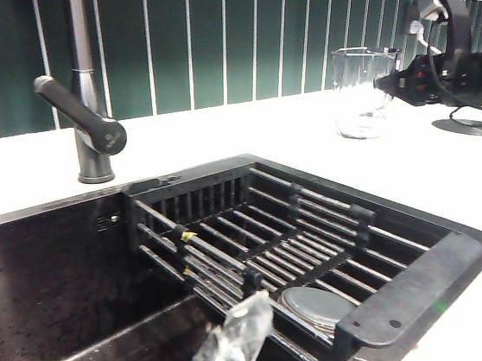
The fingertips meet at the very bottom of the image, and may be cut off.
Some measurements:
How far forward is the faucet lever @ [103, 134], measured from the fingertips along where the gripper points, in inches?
Approximately 14.3 in
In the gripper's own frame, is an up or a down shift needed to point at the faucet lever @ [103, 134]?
Down
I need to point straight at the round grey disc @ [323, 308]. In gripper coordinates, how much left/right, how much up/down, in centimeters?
Right 7.0 cm; down 19.3 cm
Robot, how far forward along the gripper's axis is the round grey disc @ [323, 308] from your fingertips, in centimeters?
Approximately 21.1 cm
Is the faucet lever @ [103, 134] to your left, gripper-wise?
Yes
